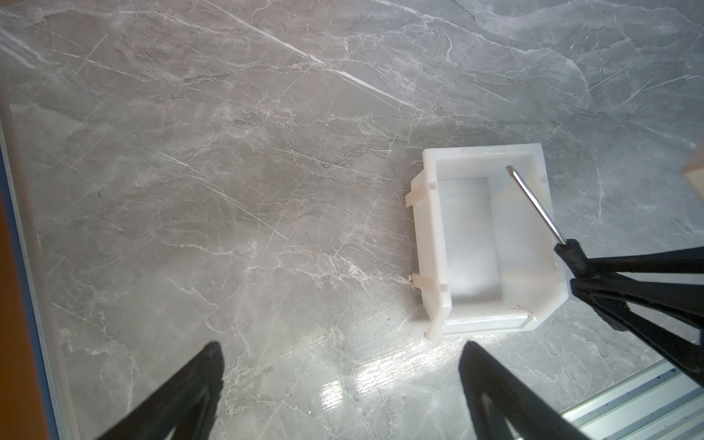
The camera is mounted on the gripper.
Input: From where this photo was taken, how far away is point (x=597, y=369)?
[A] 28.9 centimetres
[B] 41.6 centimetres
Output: [A]
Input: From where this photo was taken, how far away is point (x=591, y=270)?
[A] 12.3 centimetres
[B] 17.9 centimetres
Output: [B]
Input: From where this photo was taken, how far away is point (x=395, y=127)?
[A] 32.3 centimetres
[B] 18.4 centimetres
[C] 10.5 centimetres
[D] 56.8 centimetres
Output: [A]
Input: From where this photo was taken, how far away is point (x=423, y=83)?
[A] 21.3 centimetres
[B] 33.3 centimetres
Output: [B]
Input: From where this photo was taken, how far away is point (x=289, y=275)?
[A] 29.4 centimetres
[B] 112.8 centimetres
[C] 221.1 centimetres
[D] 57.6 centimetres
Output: [A]
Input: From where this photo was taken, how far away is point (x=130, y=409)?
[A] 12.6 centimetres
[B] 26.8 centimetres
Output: [B]
